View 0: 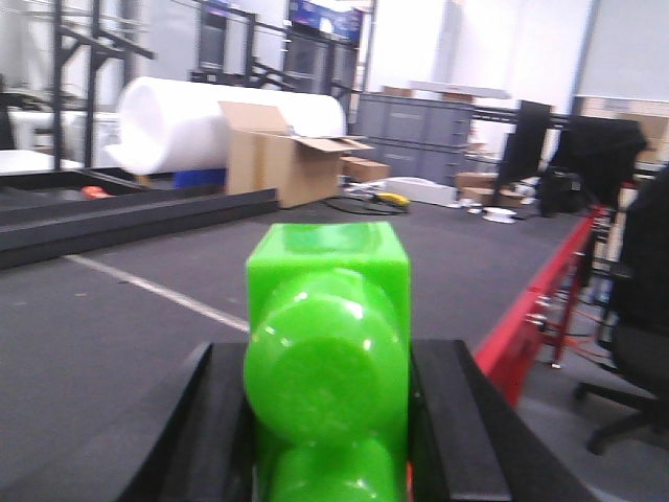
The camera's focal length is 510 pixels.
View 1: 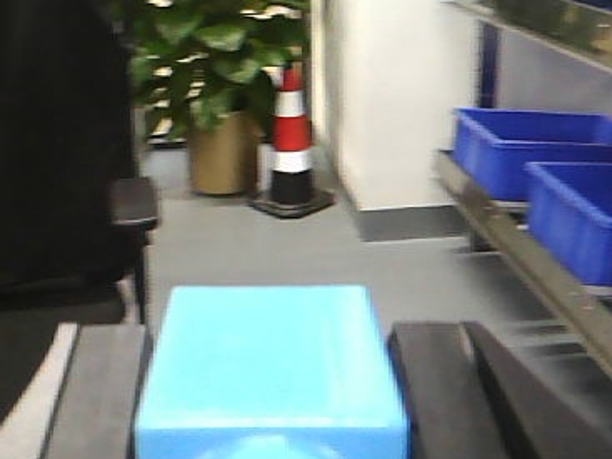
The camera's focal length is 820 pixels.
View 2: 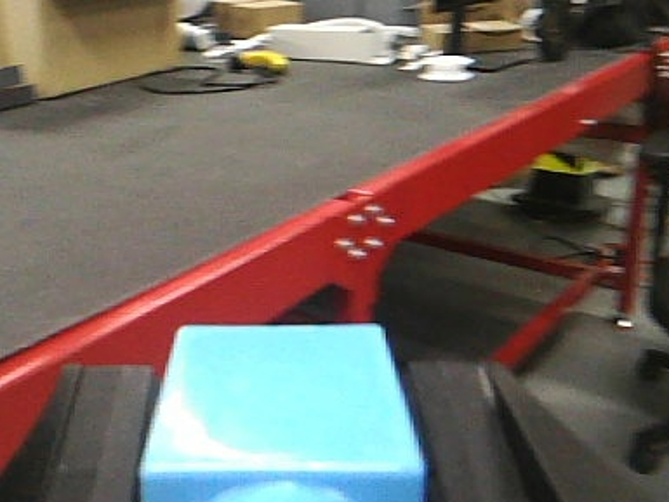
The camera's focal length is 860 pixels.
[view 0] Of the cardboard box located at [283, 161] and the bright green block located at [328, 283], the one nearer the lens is the bright green block.
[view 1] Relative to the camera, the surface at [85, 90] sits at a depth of 1442 millimeters.
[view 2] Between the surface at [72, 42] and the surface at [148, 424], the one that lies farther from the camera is the surface at [72, 42].
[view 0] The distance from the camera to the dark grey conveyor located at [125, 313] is 909 millimeters.
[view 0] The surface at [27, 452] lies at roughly 556 millimeters from the camera.
